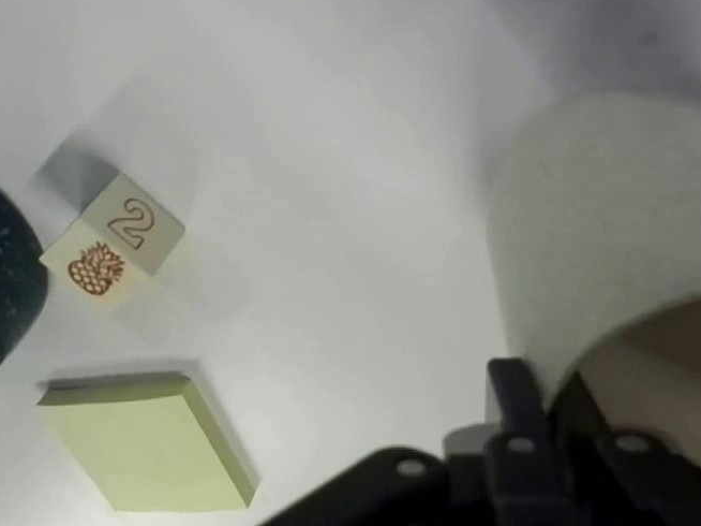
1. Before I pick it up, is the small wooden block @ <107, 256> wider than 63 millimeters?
no
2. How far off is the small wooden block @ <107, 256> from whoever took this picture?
roughly 256 millimeters
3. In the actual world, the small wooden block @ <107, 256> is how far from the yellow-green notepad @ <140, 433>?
roughly 129 millimeters
